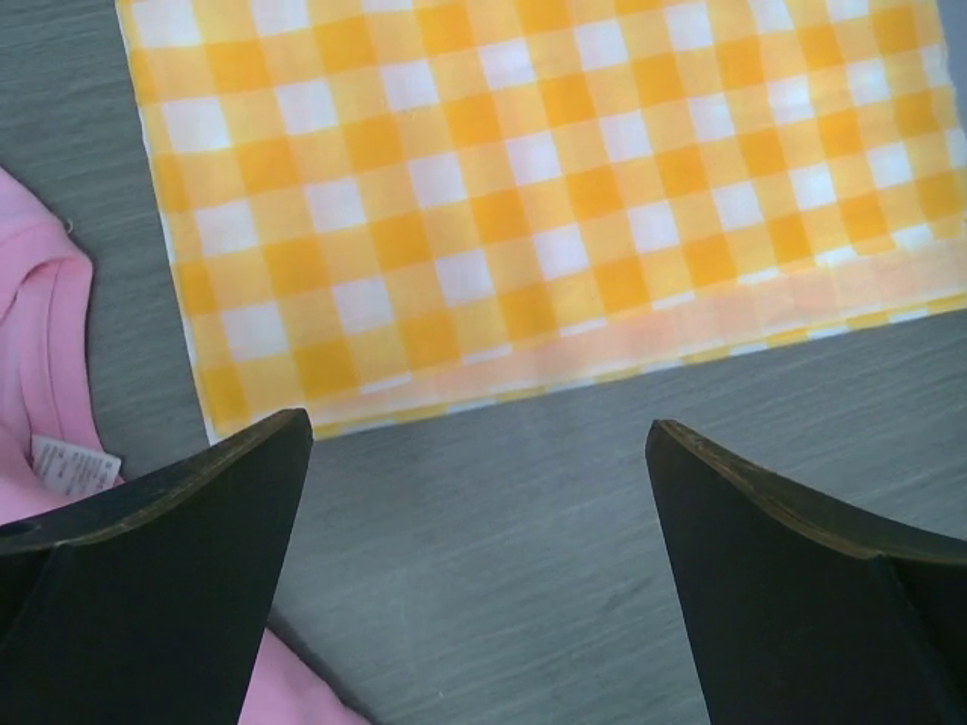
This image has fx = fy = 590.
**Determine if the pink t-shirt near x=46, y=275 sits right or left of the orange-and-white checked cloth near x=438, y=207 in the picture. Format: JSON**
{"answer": "left"}

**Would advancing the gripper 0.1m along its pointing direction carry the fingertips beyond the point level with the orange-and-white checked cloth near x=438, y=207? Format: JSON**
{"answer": false}

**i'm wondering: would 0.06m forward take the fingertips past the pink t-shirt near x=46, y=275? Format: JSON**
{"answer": false}

